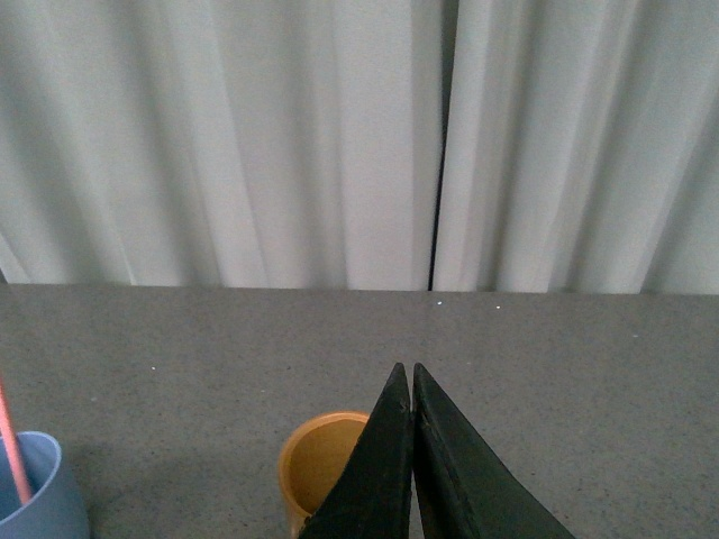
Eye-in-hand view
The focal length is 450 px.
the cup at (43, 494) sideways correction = left 20.7 centimetres
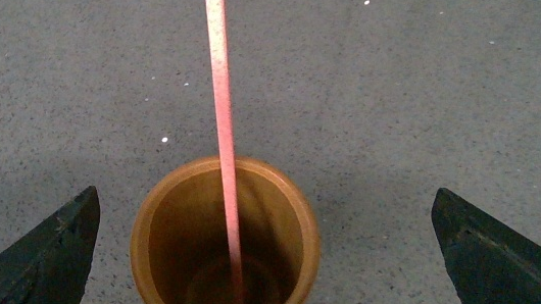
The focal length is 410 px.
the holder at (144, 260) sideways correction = left 4.1 centimetres
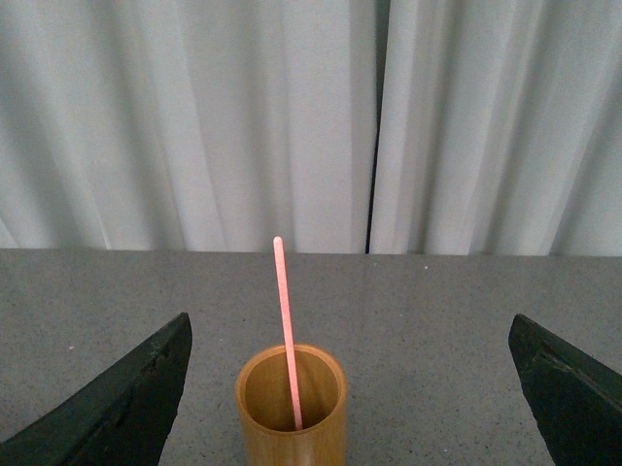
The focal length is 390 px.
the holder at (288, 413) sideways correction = left 2.8 centimetres
